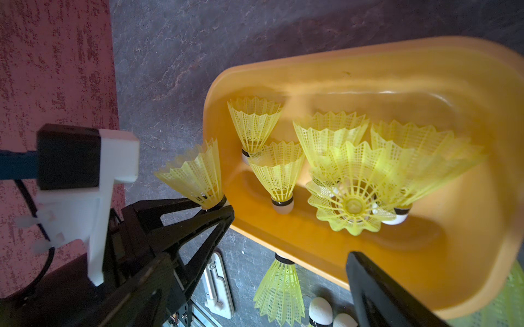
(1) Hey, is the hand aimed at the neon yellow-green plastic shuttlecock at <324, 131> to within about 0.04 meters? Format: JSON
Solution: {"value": false}
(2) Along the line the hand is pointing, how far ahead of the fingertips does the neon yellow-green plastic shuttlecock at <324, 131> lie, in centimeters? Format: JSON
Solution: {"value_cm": 7.7}
